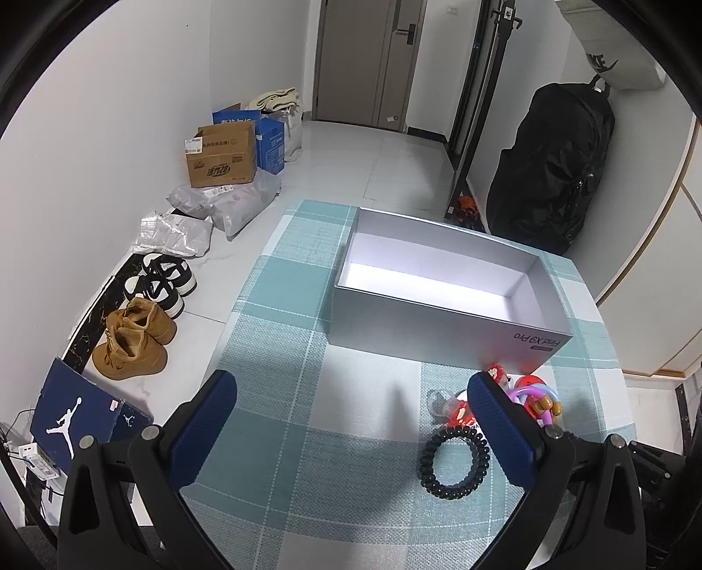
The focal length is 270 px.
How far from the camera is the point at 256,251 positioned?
0.870 meters

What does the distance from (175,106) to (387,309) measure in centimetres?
109.8

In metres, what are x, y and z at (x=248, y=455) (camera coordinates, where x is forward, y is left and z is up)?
(0.138, 0.062, -0.096)

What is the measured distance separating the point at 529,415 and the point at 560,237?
52.4cm

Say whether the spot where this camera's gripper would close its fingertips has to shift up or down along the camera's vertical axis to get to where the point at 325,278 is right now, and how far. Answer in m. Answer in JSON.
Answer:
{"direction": "up", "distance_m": 0.053}

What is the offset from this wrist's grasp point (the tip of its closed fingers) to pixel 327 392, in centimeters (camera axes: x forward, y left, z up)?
(4.4, 1.5, -2.8)

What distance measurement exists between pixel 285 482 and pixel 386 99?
2524 mm

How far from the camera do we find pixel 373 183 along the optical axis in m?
1.281

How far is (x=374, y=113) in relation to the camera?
1960mm

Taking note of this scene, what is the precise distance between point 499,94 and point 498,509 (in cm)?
141.1

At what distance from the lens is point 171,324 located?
0.617 meters

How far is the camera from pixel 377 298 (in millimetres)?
154

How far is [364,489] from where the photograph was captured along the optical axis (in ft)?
0.437

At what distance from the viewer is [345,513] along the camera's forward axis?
122 millimetres

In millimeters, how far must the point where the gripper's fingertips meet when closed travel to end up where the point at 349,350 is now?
66

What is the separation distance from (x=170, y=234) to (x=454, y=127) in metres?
2.072

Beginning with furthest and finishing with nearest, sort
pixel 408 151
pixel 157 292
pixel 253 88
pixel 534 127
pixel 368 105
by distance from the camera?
1. pixel 368 105
2. pixel 408 151
3. pixel 253 88
4. pixel 157 292
5. pixel 534 127

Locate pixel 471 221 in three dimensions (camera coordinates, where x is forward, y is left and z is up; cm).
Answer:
(105.0, -52.1, 33.6)

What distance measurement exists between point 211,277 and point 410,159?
1461mm

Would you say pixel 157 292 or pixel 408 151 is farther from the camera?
pixel 408 151

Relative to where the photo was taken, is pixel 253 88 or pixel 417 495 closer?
pixel 417 495

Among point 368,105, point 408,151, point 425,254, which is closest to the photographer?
point 425,254

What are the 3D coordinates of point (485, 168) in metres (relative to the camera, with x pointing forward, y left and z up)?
(1.038, -0.624, 0.606)

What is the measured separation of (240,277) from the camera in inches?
31.06

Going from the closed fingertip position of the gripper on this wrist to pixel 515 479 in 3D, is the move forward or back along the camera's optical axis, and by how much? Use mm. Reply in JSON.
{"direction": "back", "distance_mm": 73}

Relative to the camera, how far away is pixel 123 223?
2.076ft
